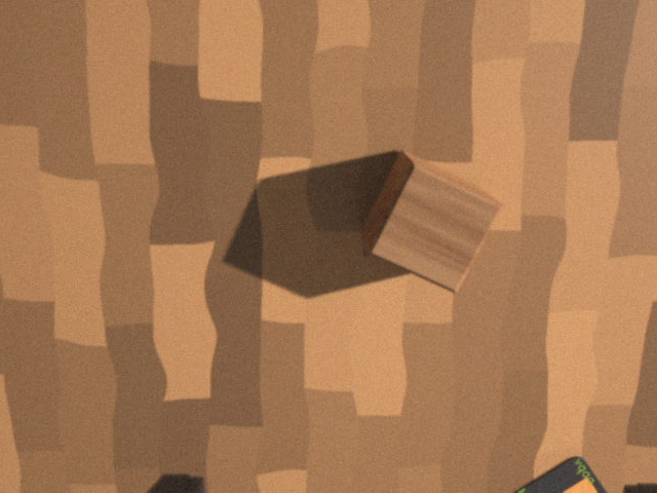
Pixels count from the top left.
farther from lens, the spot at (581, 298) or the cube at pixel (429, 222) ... The spot at (581, 298).
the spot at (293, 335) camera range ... 19 cm.
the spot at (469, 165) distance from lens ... 18 cm.
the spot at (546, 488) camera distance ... 21 cm.
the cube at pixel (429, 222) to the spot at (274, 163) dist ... 4 cm.
